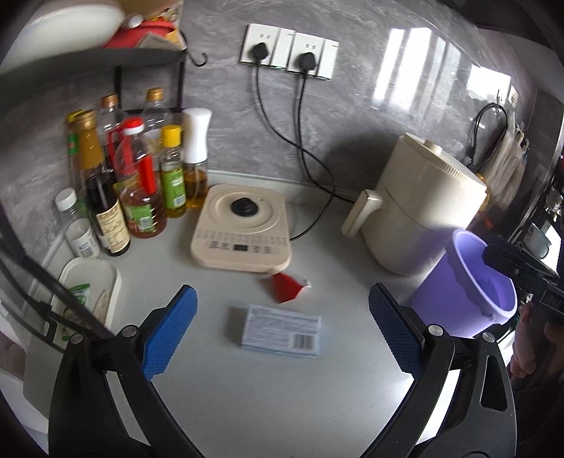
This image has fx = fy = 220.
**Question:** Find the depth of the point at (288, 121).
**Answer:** 0.416 m.

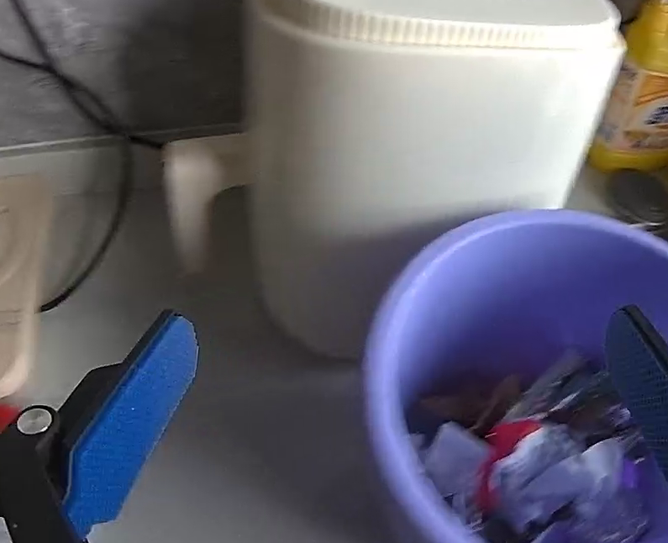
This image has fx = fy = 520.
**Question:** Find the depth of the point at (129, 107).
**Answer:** 0.424 m.

